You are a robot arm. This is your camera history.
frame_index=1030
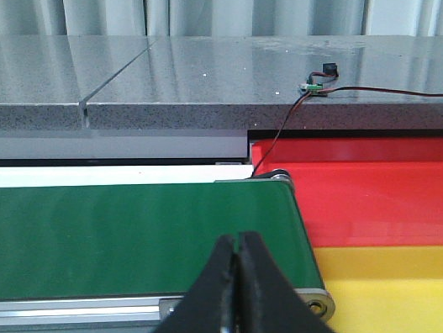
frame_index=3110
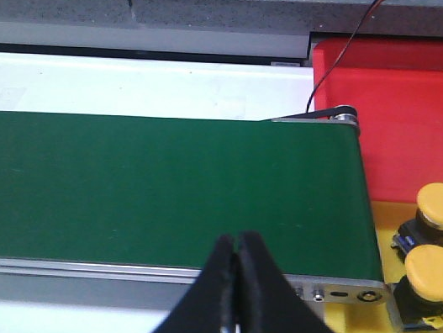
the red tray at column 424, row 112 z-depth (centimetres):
47.0
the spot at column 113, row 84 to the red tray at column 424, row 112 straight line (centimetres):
37.6
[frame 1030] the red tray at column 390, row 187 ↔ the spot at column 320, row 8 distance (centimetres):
79.5
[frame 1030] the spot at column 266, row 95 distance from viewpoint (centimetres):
58.6
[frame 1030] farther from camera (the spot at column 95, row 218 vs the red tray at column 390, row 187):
red tray at column 390, row 187
